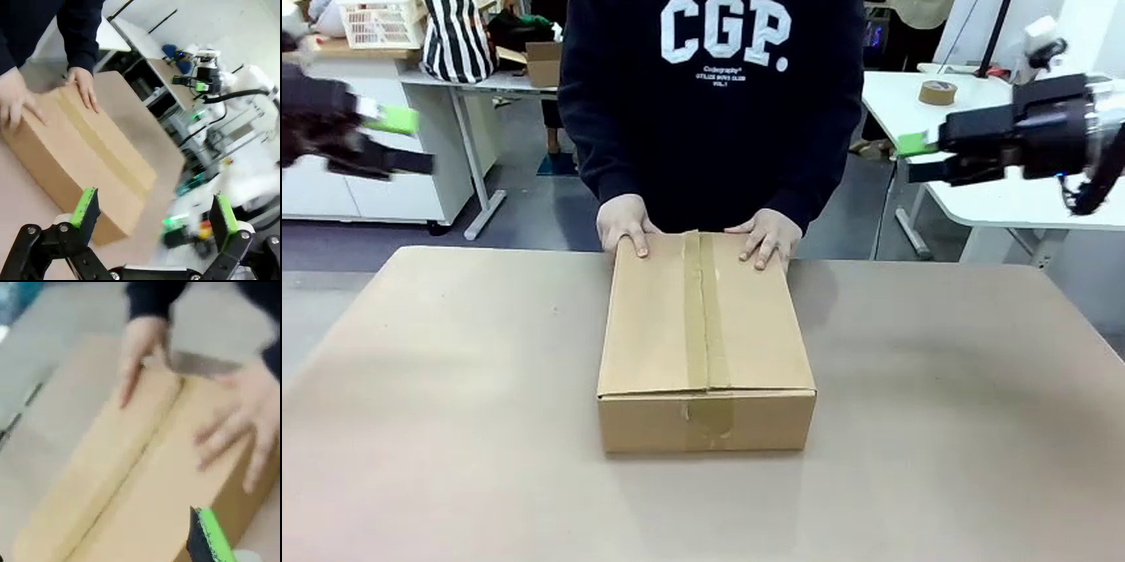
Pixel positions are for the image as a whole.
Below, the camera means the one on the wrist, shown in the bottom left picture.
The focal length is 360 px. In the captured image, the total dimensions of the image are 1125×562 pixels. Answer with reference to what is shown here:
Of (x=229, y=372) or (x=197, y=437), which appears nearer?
(x=197, y=437)

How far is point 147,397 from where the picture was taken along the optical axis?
49.5cm

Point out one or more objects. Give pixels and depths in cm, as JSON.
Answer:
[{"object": "box", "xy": [156, 512], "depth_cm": 39.0}]

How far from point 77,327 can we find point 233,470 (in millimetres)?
2743

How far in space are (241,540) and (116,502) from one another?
6.38 inches

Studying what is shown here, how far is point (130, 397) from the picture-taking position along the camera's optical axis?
516 mm

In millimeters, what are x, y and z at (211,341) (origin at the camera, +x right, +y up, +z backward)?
(386, 422, -1860)

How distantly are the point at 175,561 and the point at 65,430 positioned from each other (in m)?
0.477

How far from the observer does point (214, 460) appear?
37.8 cm

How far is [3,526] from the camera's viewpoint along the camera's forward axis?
2.346ft

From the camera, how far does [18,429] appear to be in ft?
2.946

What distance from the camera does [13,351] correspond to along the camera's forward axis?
356.9 cm

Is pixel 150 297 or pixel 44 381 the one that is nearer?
pixel 150 297

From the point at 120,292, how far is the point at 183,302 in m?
0.754

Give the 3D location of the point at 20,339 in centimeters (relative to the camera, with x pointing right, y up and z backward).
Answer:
(-126.5, 90.2, -366.0)

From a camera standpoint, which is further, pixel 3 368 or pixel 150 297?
pixel 3 368

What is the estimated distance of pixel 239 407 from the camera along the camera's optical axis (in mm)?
371

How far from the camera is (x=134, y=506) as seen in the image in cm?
41.4
